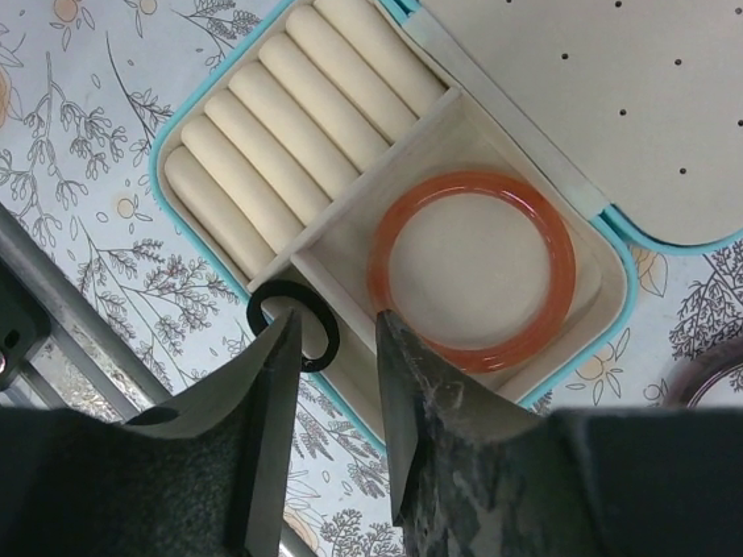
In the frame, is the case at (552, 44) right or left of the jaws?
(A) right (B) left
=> A
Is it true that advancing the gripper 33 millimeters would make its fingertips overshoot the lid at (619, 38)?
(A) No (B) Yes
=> A
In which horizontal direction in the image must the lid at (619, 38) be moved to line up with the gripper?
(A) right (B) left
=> B
